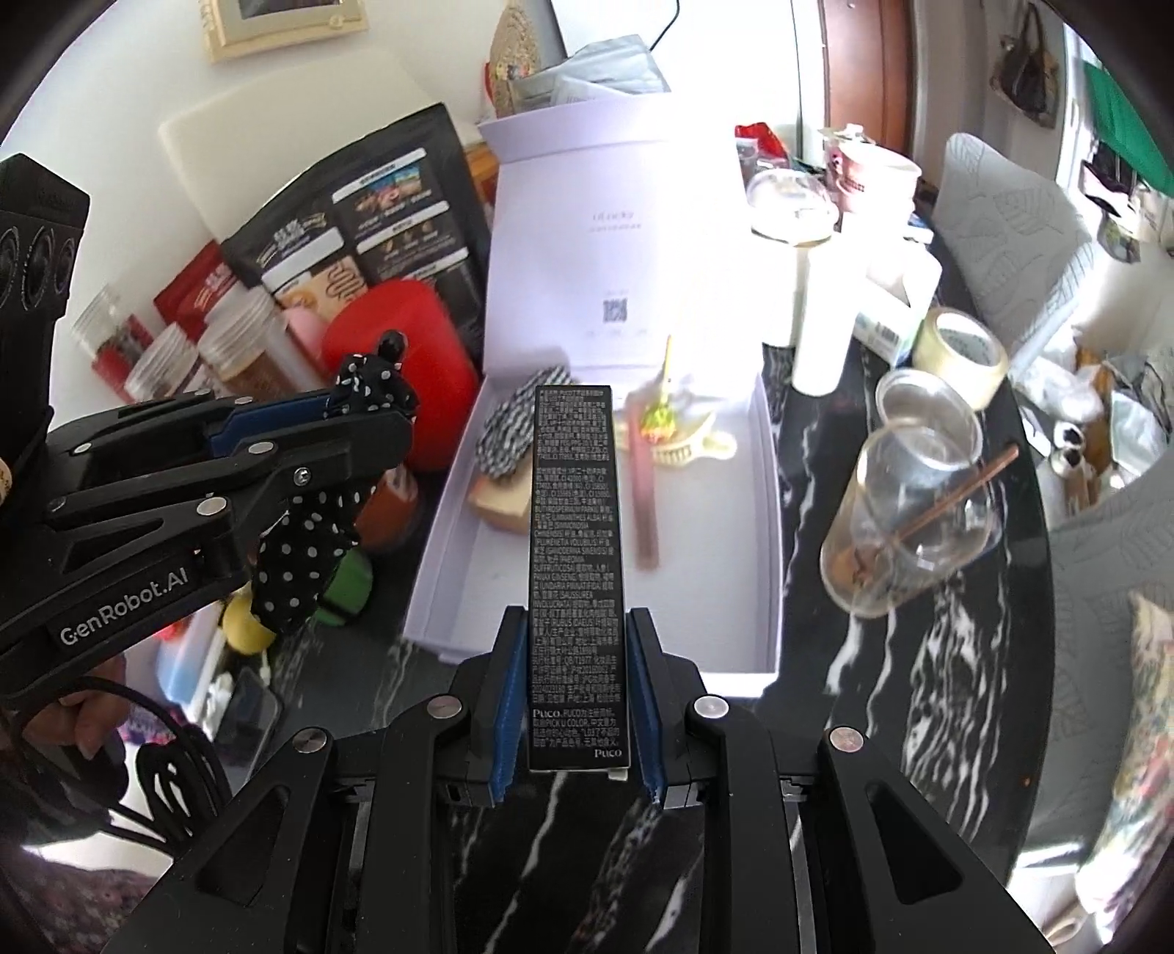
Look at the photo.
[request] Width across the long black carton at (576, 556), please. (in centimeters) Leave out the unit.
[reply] 2.5
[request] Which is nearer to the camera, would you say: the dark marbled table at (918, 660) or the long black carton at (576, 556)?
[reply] long black carton
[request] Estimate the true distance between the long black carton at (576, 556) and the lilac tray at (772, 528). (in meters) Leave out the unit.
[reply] 0.182
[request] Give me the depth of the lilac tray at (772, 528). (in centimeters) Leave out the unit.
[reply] 25.9
